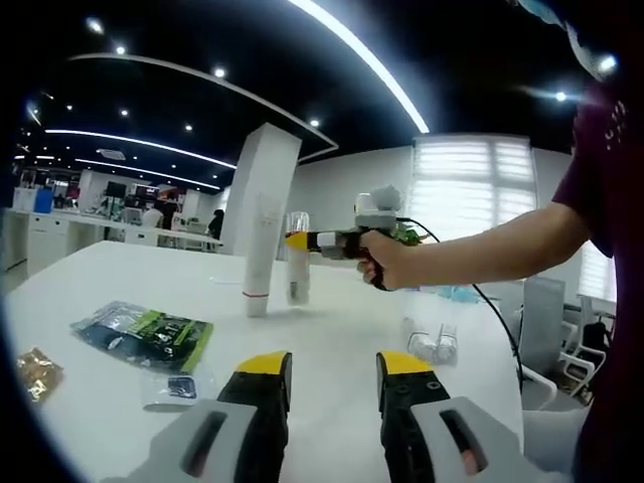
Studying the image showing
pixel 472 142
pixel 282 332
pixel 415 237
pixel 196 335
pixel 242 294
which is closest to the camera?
pixel 196 335

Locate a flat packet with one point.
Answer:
(143, 335)

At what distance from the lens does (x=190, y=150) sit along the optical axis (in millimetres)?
3700

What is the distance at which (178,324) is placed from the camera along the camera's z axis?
0.19 metres

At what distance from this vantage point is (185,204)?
494.2cm

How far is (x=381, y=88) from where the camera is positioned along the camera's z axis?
74.23 inches

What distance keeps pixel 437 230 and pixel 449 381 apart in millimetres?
2436

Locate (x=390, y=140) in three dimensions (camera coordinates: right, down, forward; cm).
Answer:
(90.6, -171.0, 280.3)

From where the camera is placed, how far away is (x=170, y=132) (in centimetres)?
289.9

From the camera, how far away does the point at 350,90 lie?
202.5 cm

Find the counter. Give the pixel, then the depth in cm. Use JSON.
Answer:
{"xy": [333, 342], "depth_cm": 26.1}

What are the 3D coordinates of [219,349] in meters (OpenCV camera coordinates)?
(-0.112, 0.097, 0.177)

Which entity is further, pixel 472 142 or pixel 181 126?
pixel 181 126

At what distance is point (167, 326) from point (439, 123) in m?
3.18

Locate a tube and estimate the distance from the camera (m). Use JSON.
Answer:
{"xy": [259, 272], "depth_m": 0.293}

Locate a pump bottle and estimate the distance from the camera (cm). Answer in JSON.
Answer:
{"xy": [296, 261], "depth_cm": 35.8}

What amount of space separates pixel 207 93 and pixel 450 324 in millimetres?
3655

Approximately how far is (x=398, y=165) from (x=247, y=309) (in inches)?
115.46

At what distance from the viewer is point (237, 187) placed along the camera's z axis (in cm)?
266.9

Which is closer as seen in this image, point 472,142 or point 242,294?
point 242,294

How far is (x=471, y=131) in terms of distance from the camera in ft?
6.66
